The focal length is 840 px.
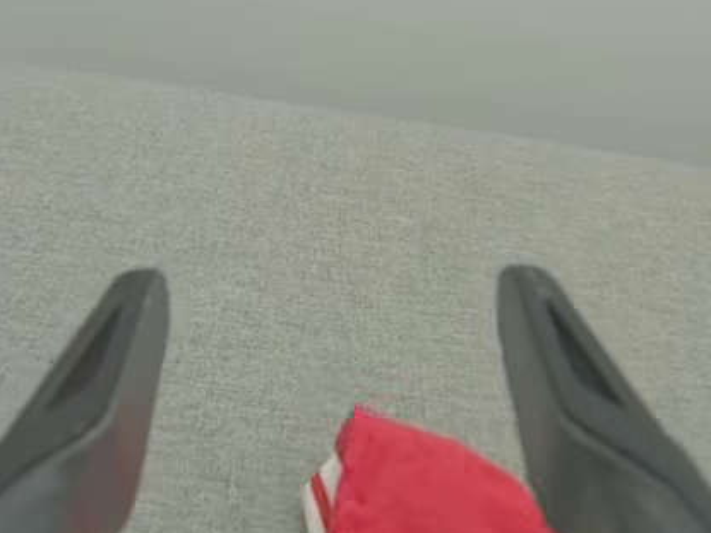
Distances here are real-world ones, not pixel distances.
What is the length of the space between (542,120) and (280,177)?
1.280ft

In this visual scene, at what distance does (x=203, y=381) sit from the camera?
0.27m

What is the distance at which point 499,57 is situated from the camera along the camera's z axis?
2.234ft

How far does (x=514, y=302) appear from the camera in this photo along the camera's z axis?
103 millimetres

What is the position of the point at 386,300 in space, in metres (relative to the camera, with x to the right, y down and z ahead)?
(0.011, 0.012, 0.317)

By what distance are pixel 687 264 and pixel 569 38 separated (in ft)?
1.13

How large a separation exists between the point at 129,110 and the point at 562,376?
1.208 ft

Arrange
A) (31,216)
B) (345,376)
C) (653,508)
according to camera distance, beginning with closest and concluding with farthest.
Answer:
1. (653,508)
2. (345,376)
3. (31,216)

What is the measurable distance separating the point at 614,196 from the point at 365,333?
18.1cm

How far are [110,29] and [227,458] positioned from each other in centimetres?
53.2

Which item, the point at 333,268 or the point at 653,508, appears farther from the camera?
the point at 333,268

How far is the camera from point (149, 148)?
0.38 metres

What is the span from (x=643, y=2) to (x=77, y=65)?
0.46 m

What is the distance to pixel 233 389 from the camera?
0.27 meters

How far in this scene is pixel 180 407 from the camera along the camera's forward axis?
0.851 feet

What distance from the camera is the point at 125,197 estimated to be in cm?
34.5

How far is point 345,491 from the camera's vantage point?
23.4cm

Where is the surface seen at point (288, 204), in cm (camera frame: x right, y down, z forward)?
(-3.0, -2.7, 36.0)

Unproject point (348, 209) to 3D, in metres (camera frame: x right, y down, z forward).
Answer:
(-0.004, -0.025, 0.365)

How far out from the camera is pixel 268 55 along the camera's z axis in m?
0.69

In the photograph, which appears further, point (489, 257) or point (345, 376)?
point (489, 257)

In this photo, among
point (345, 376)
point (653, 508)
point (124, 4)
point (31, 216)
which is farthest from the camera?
point (124, 4)

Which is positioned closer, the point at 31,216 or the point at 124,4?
the point at 31,216
